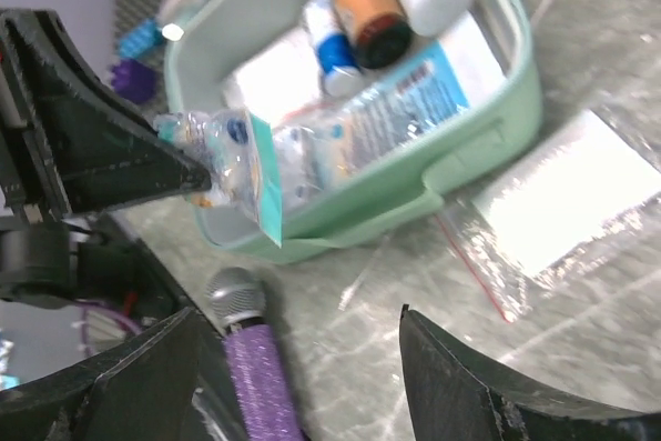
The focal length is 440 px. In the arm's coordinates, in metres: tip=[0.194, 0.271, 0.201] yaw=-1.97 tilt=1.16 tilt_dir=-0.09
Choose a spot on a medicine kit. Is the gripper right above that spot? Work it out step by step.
Medicine kit: at (390, 177)
Going straight down, the gripper lands at: (462, 332)
Error right in the picture ~ -0.016 m
Error up in the picture ~ 0.092 m
Picture right, in the arm's axes = (cos(yaw), sin(yaw)) = (cos(-1.97), sin(-1.97)) = (-0.389, -0.921)
Picture up, in the arm's axes = (-sin(yaw), cos(yaw)) = (0.921, -0.389)
Move = error right * picture right + error up * picture up = -0.016 * (-0.389, -0.921) + 0.092 * (0.921, -0.389) = (0.091, -0.021) m
New position = tip + move = (0.194, 0.271) + (0.091, -0.021) = (0.285, 0.250) m
Length of the move = sqrt(0.091**2 + (-0.021)**2) = 0.093 m
Lined up (within 0.02 m)? 0.093 >= 0.02, so no
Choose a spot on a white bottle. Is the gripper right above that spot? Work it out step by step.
White bottle: at (430, 17)
Going straight down, the gripper lands at: (462, 332)
Error right in the picture ~ 0.003 m
Error up in the picture ~ 0.219 m
Picture right, in the arm's axes = (cos(yaw), sin(yaw)) = (cos(-1.97), sin(-1.97)) = (-0.389, -0.921)
Picture up, in the arm's axes = (-sin(yaw), cos(yaw)) = (0.921, -0.389)
Move = error right * picture right + error up * picture up = 0.003 * (-0.389, -0.921) + 0.219 * (0.921, -0.389) = (0.201, -0.088) m
New position = tip + move = (0.194, 0.271) + (0.201, -0.088) = (0.395, 0.183) m
Length of the move = sqrt(0.201**2 + (-0.088)**2) = 0.219 m
Lined up (within 0.02 m)? 0.219 >= 0.02, so no
